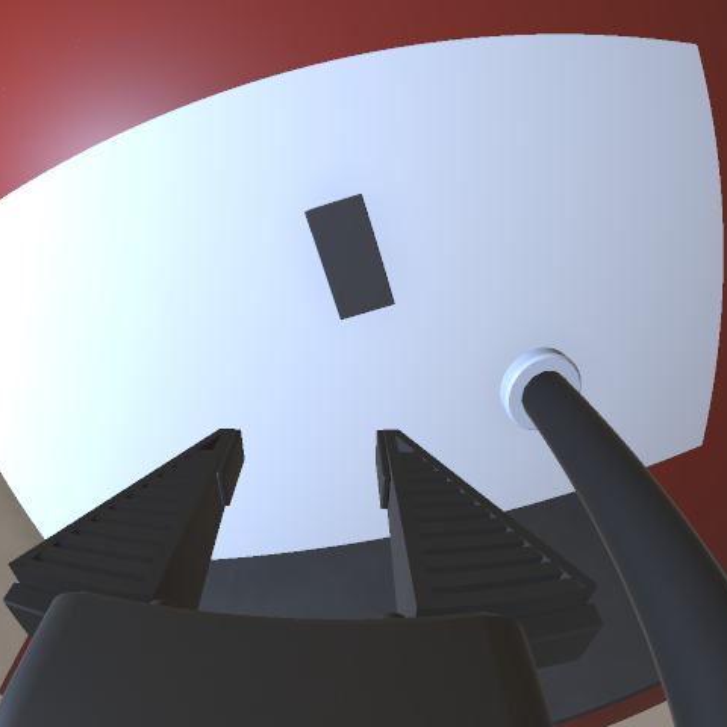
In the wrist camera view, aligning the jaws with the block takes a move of 2 cm right and 2 cm up.
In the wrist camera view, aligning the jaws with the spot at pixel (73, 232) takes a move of 27 cm left and 5 cm up.
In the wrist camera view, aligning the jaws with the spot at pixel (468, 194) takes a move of 12 cm right and 7 cm up.
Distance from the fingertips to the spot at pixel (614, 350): 43 cm.
